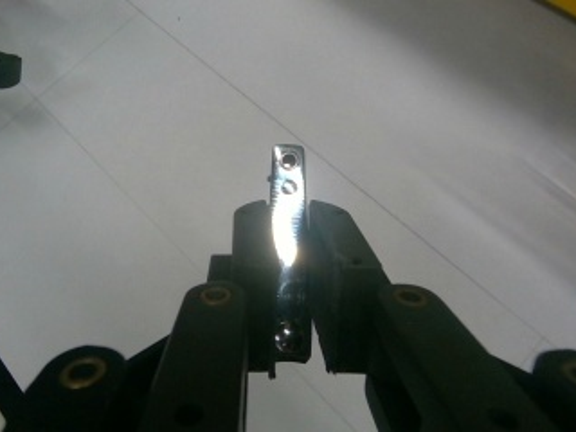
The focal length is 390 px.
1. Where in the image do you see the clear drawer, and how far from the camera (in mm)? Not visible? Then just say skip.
skip
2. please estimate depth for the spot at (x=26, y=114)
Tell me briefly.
239 millimeters from the camera.
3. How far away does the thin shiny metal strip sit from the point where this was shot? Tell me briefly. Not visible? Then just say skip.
Maybe 92 millimeters.
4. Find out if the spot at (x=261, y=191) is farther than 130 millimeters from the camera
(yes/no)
Yes.
